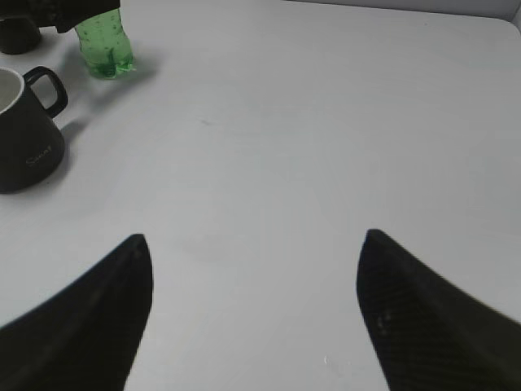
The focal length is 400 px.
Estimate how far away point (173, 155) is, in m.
0.425
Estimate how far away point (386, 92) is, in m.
0.493
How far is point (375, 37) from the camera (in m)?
0.566
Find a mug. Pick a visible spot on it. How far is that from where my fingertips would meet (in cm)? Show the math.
Where the fingertips would meet: at (258, 264), depth: about 12.1 cm
Mug: at (28, 138), depth: about 36.7 cm
Ahead = object depth - fingertip depth = 36.7 - 12.1 = 24.6 cm
Right of the fingertips: about -21.2 cm
Down from the fingertips: about -6.4 cm
Straight-line distance = sqrt(ahead^2 + right^2 + down^2) = sqrt(24.6^2 + (-21.2)^2 + (-6.4)^2) = 33.1 cm
